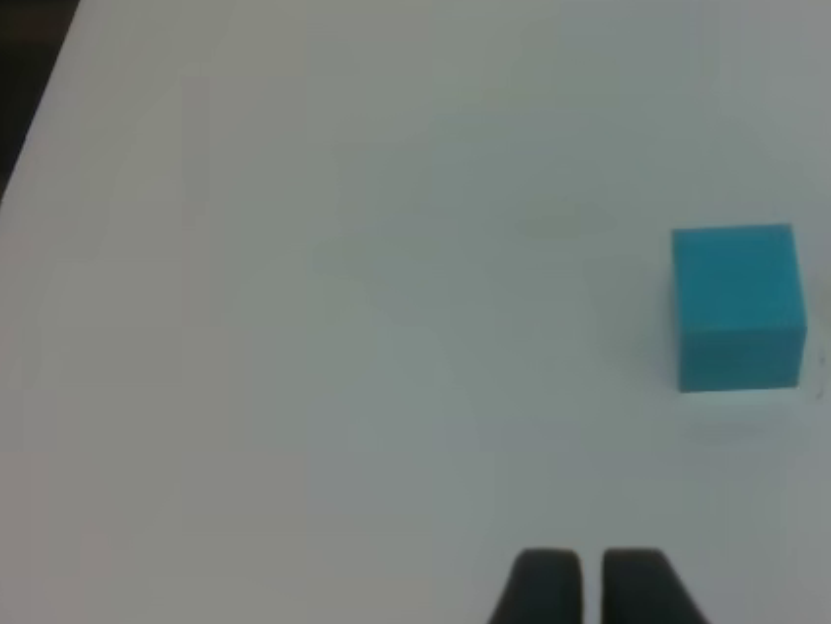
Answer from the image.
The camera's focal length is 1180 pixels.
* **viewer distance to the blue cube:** 370 mm
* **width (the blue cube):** 38 mm
